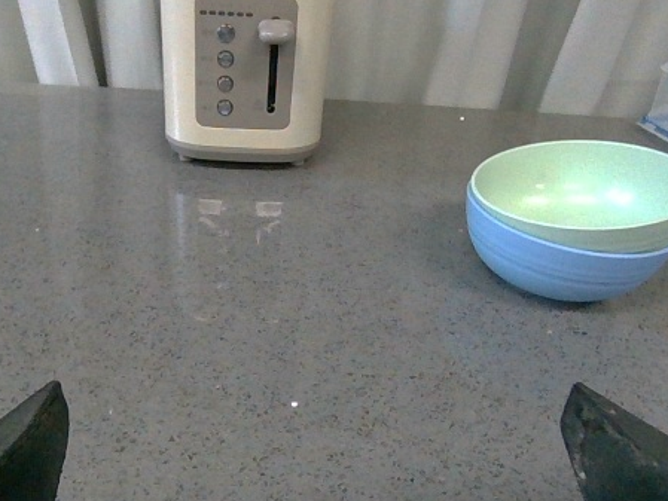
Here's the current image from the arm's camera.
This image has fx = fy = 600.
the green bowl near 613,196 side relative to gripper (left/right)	right
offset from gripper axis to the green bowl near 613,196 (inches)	right: 10.2 / down: 3.8
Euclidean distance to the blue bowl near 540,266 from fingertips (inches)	12.6
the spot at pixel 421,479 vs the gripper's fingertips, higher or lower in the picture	lower
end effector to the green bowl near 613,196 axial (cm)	33.2
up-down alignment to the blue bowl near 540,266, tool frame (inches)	down: 4.3
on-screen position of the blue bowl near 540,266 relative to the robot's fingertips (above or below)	above
